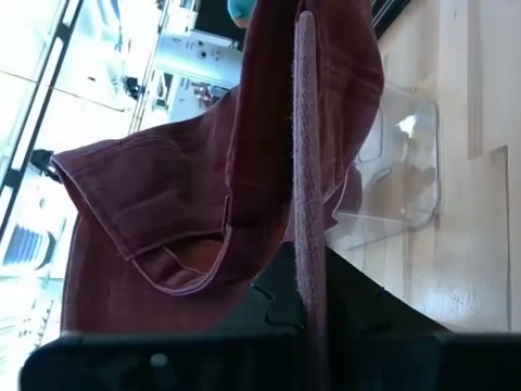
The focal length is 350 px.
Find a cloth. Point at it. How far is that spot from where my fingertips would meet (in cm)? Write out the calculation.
Where the fingertips would meet: pixel (311, 260), depth ≈ 11.0 cm
Cloth: pixel (180, 189), depth ≈ 18.5 cm
Ahead = object depth - fingertip depth = 18.5 - 11.0 = 7.5 cm
Right of the fingertips ≈ -6.2 cm
Down from the fingertips ≈ -2.4 cm
Straight-line distance = √(ahead² + right² + down²) = √(7.5² + (-6.2)² + (-2.4)²) = 10.0 cm
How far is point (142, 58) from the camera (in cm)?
383.4
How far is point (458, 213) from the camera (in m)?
0.321
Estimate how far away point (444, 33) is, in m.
0.399
